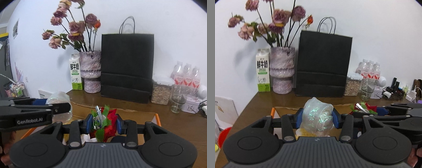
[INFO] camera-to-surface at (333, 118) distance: 13 cm
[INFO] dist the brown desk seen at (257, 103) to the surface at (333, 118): 39 cm
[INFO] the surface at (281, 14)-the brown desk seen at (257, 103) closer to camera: the surface at (281, 14)
